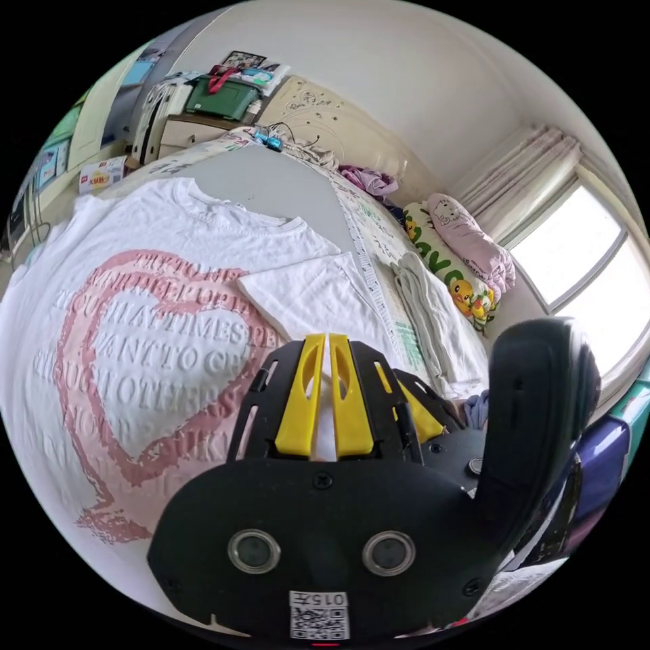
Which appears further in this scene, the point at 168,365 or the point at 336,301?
the point at 336,301

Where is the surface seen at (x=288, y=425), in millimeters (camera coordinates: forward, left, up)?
(67, 15, -36)

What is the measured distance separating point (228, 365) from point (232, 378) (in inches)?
0.42

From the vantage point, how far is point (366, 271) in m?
0.378

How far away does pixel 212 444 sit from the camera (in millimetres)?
98

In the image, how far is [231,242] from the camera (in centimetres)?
20.1

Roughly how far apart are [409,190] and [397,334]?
1.815 m

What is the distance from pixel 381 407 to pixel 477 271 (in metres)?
1.052

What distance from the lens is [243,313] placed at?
0.540 ft

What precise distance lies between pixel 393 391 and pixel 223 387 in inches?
4.49

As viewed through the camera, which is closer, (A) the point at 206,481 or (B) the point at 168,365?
(A) the point at 206,481

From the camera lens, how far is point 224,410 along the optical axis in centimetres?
11.4

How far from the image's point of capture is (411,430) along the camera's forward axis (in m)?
0.064

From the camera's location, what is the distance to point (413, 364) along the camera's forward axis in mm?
306

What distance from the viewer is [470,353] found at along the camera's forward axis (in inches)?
15.66

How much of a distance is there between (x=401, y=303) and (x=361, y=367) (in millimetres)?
355

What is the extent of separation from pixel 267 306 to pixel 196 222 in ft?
0.522

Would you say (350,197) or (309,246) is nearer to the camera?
(309,246)

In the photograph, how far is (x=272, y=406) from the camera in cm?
7.3

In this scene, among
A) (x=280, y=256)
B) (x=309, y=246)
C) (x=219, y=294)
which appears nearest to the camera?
(x=219, y=294)

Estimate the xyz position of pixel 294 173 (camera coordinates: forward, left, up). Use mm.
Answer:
(536, 115, 563)

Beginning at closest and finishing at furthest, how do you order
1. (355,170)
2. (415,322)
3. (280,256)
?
(280,256)
(415,322)
(355,170)

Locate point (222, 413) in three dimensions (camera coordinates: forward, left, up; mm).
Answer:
(113, 72, -57)
